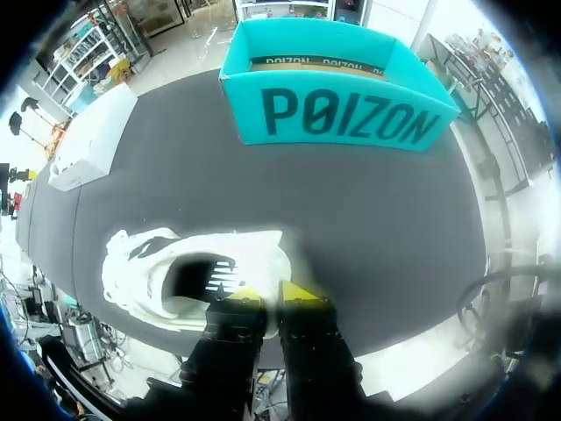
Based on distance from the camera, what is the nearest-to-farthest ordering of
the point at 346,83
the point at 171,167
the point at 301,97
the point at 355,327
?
the point at 346,83 < the point at 301,97 < the point at 355,327 < the point at 171,167

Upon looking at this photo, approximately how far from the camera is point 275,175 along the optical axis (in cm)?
31.0

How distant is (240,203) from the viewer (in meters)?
0.302

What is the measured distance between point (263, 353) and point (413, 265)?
30.5cm

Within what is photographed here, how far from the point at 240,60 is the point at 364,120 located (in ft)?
0.845

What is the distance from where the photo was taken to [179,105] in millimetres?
374

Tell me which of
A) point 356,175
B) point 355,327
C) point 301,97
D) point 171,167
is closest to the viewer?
point 301,97

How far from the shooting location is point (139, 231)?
301 millimetres

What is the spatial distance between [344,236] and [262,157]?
0.194 metres

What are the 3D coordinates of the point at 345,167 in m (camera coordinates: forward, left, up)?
(0.308, -0.128, 0.082)

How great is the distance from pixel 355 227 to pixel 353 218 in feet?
0.049

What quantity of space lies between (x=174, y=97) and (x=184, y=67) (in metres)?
0.190

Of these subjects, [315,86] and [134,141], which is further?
[134,141]

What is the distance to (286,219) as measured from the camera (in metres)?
0.292

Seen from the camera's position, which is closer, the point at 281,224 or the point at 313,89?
the point at 313,89

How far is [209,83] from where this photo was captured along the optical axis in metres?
0.388

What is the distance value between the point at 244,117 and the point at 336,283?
0.963 ft

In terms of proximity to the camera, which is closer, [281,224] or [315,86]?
[315,86]

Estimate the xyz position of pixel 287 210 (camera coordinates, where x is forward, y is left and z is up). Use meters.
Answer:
(0.295, -0.022, 0.004)

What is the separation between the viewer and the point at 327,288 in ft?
0.862

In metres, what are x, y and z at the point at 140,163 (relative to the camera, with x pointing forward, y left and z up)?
(0.339, 0.311, 0.115)

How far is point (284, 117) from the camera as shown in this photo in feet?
0.844

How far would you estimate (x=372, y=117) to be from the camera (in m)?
0.236
